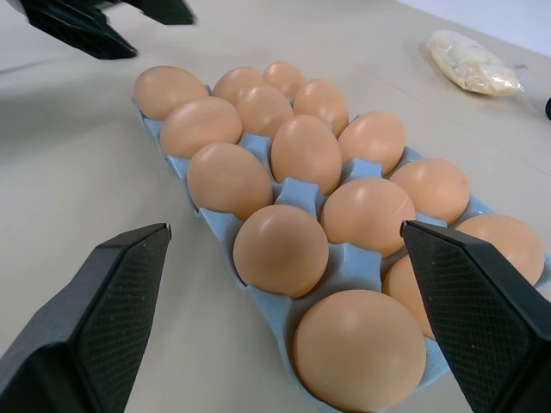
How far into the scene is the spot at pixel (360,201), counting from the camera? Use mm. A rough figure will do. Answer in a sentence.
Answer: The camera's distance to the spot at pixel (360,201) comes out to 165 mm.
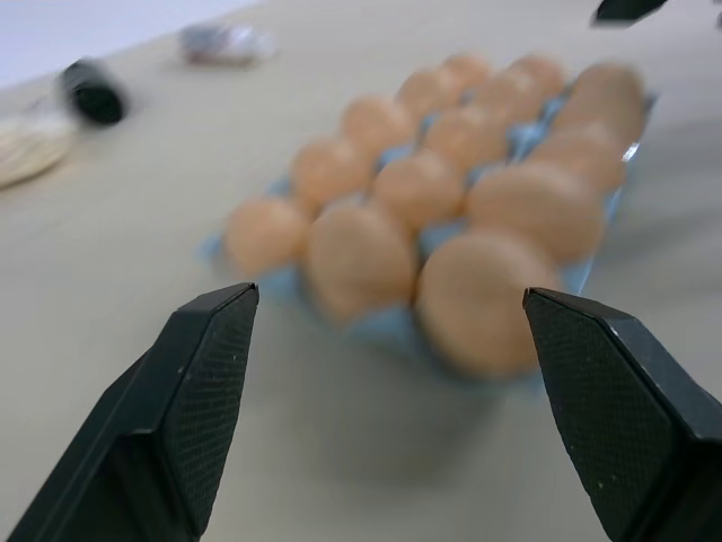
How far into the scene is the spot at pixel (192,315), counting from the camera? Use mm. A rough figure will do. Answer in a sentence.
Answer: The camera's distance to the spot at pixel (192,315) comes out to 74 mm.
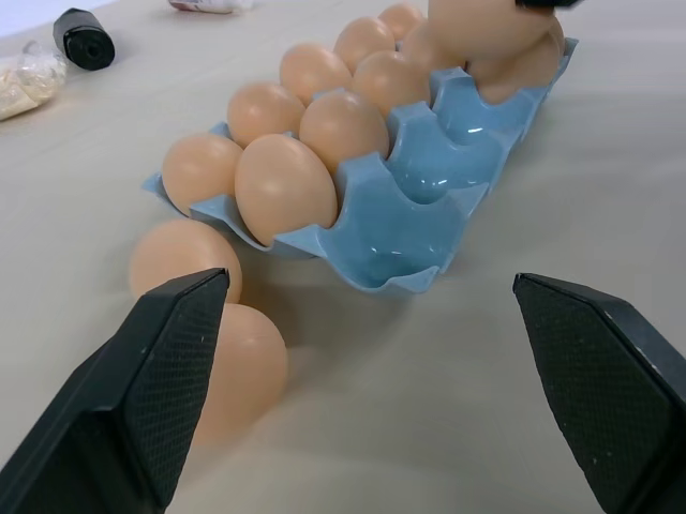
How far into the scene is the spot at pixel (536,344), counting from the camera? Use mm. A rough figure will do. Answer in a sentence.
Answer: The camera's distance to the spot at pixel (536,344) comes out to 93 mm.
